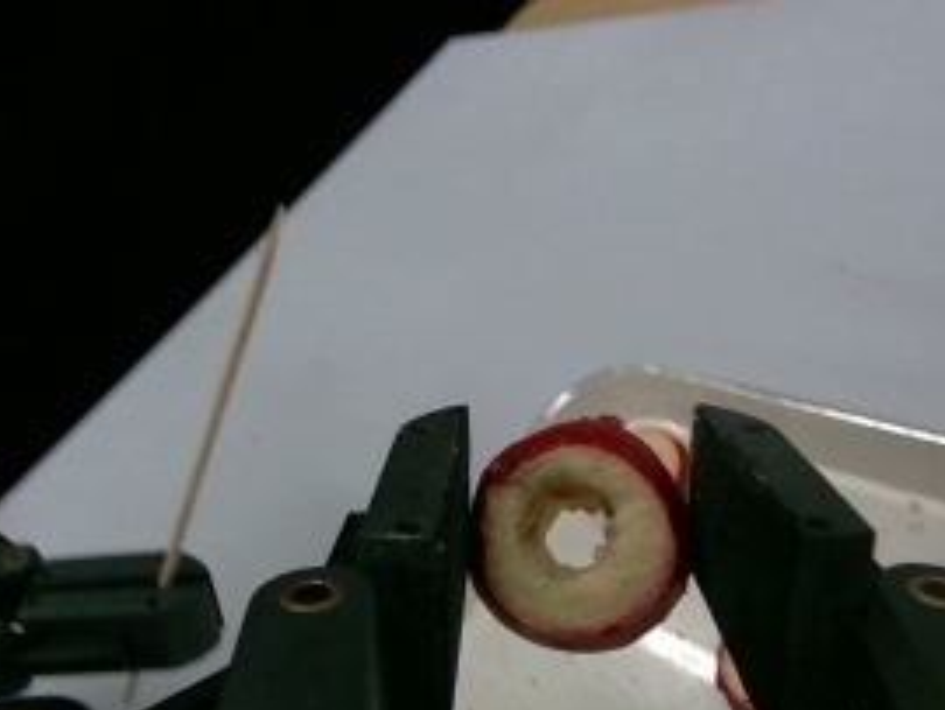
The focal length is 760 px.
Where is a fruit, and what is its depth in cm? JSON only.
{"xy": [582, 603], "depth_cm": 8.0}
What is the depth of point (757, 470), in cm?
8.0
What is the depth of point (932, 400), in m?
0.20
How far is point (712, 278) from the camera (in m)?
0.28
